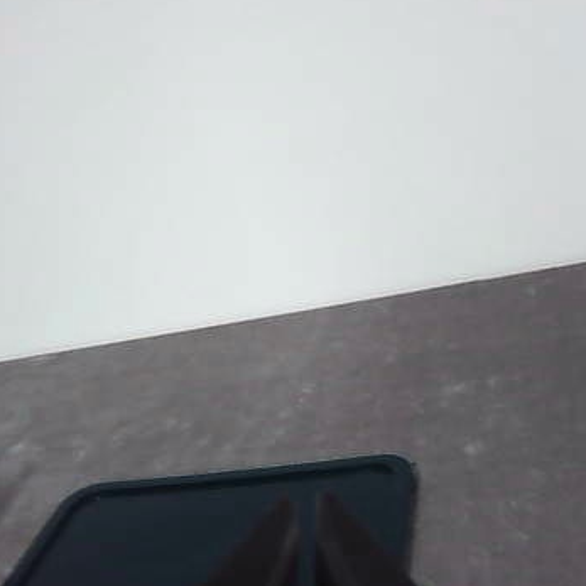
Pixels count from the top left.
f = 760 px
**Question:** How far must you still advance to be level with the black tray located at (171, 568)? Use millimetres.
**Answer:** 289 mm.

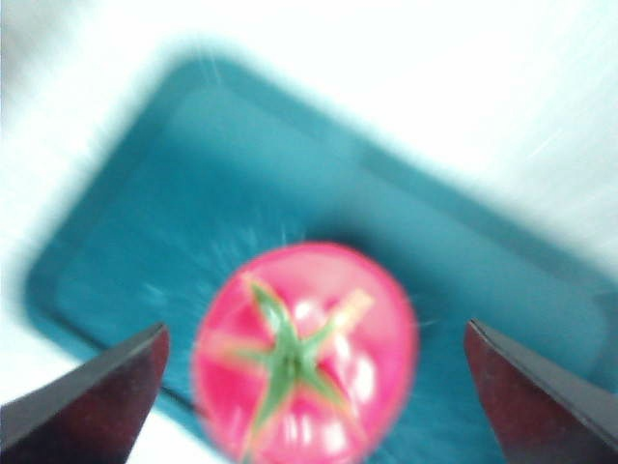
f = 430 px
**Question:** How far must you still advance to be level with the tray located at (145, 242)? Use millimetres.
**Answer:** 86 mm.

